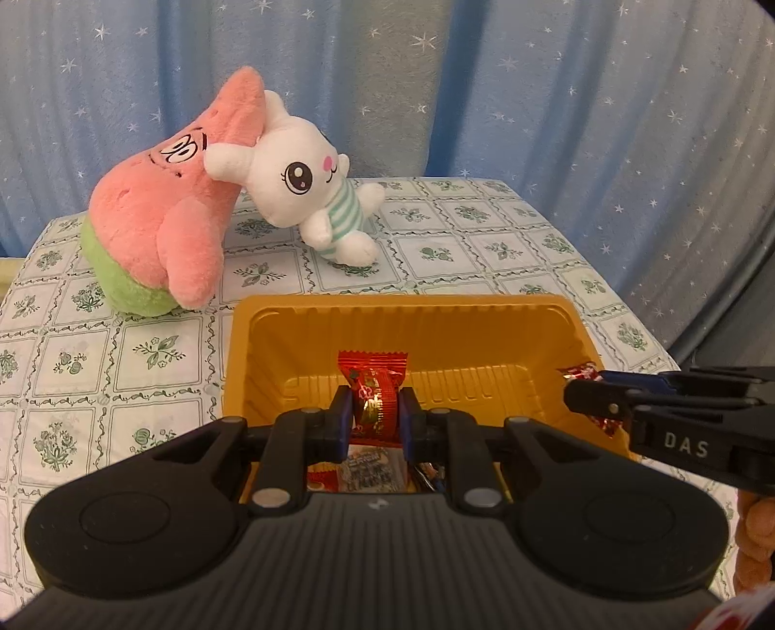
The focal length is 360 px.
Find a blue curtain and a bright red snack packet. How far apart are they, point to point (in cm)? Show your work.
Blue curtain: at (533, 97), depth: about 51.9 cm
Bright red snack packet: at (374, 388), depth: about 15.1 cm
Difference in the image plane: about 49.0 cm
Depth difference = 51.9 - 15.1 = 36.8 cm
Distance = sqrt(difference in the image plane^2 + depth difference^2) = sqrt(49.0^2 + 36.8^2) = 61.3 cm
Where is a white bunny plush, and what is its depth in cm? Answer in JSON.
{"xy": [310, 199], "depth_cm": 30.9}
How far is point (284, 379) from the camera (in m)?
0.268
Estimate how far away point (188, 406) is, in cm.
24.6
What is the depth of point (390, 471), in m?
0.197
